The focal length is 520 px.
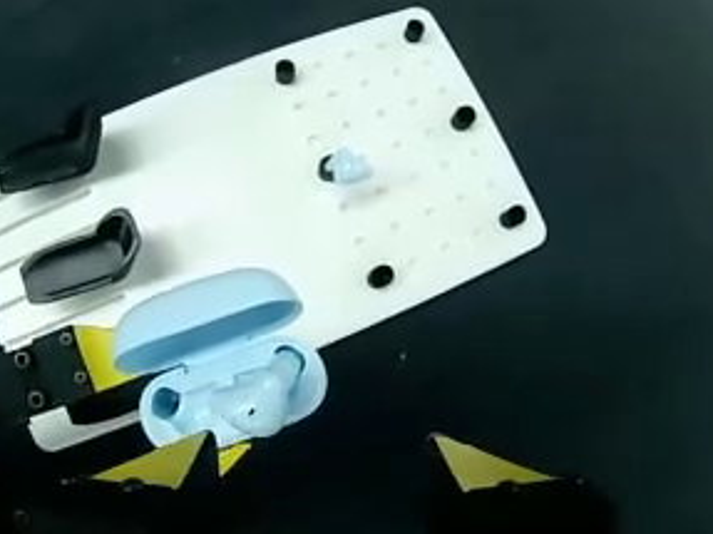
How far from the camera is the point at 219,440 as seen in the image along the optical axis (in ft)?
0.419

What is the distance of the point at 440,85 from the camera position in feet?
0.935

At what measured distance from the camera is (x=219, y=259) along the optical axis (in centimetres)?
25.5

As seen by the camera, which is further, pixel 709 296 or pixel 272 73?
pixel 709 296

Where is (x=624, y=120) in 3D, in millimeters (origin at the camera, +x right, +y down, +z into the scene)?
(182, -96, 310)

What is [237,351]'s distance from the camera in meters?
0.130

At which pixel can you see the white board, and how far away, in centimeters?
(264, 180), 26.3 centimeters

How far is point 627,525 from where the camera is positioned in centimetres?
27.2

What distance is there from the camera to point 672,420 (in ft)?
0.934

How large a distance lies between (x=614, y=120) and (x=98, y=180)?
319mm

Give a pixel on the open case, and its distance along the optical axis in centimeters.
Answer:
(217,361), 12.9 centimeters

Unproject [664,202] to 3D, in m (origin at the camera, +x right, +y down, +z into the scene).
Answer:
(0.206, -0.041, 0.305)

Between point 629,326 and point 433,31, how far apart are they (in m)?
0.215

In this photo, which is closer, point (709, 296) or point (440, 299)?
point (440, 299)

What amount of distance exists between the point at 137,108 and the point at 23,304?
0.408 ft

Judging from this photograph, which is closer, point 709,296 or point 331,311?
point 331,311

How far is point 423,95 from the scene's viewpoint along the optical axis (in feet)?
0.927

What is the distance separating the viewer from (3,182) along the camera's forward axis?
0.219m

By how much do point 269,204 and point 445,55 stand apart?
13.8cm
